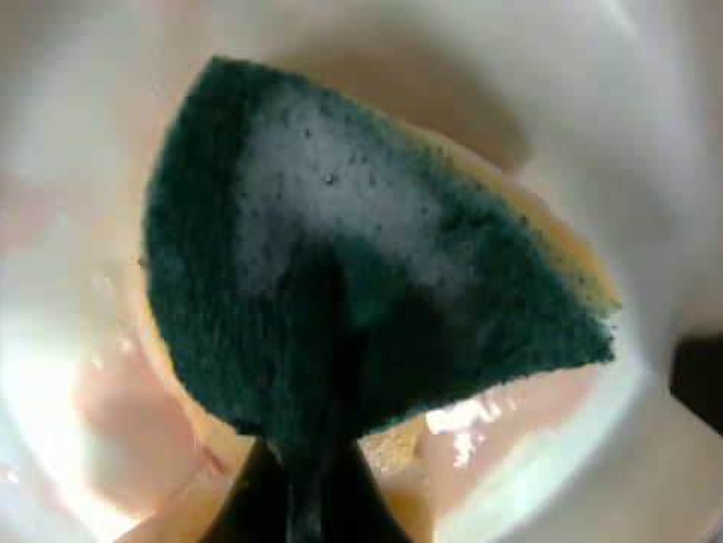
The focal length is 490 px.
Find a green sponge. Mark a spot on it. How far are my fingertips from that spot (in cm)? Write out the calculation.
Where the fingertips would meet: pixel (305, 446), depth: about 9.5 cm
Green sponge: pixel (360, 293), depth: about 8.1 cm
Ahead = object depth - fingertip depth = 8.1 - 9.5 = -1.4 cm
Right of the fingertips: about 0.9 cm
Down from the fingertips: about -3.0 cm
Total distance = sqrt(ahead^2 + right^2 + down^2) = sqrt((-1.4)^2 + 0.9^2 + (-3.0)^2) = 3.4 cm
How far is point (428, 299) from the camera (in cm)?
8.1
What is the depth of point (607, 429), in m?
0.125
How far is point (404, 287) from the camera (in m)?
0.081
